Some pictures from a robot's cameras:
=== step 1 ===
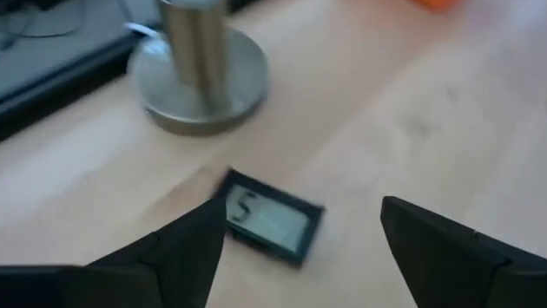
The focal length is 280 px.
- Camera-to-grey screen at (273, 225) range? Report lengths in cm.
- approximately 14.9 centimeters
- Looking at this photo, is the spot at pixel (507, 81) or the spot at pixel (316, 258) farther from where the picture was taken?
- the spot at pixel (507, 81)
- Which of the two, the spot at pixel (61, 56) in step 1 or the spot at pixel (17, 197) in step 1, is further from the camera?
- the spot at pixel (61, 56) in step 1
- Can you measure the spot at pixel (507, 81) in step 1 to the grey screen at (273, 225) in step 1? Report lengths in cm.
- approximately 23.1 centimeters
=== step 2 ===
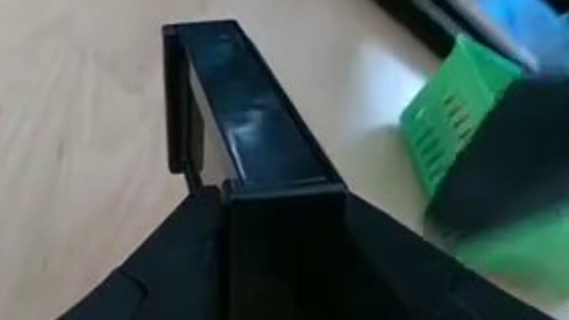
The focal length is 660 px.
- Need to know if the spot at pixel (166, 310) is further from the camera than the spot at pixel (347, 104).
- no
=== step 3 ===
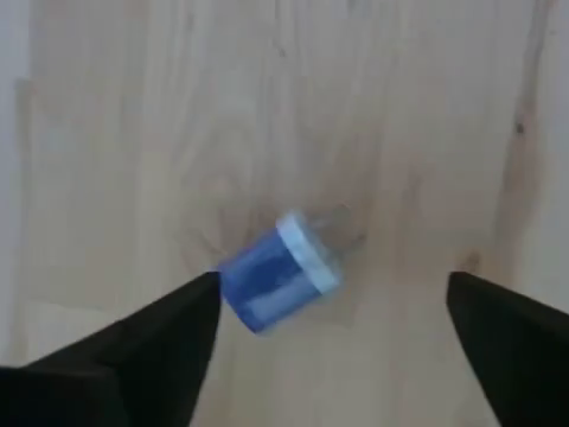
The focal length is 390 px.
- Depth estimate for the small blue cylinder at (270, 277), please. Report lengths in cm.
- approximately 11.7 centimeters
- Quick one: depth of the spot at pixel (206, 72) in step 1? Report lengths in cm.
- approximately 18.4 centimeters
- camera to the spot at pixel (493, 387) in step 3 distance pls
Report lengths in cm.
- approximately 8.4 centimeters
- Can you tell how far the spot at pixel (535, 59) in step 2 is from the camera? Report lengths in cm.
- approximately 59.8 centimeters
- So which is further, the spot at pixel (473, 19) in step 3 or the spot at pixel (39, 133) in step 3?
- the spot at pixel (39, 133) in step 3
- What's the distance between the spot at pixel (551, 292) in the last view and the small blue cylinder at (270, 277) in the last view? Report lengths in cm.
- approximately 10.6 centimeters
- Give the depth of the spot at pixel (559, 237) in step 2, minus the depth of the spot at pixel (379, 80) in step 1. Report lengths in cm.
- 8.4 centimeters
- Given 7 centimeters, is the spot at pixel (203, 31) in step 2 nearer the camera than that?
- no
